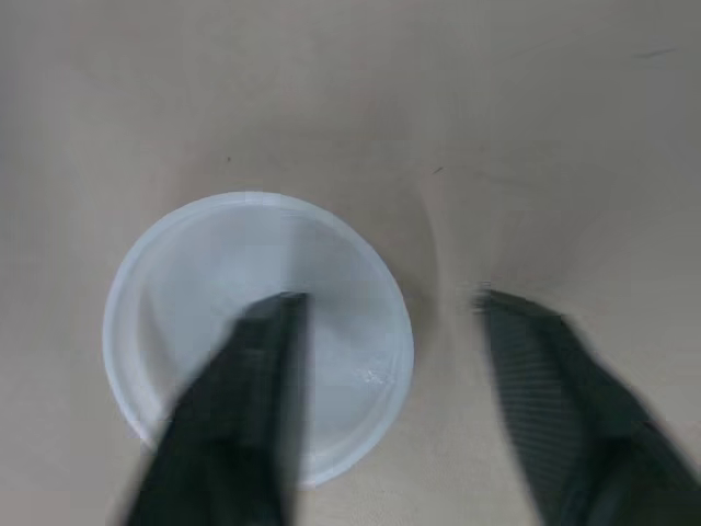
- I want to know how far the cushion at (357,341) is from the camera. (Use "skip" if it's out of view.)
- skip
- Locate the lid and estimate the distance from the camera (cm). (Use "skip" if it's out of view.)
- (219,273), 10.0 centimeters
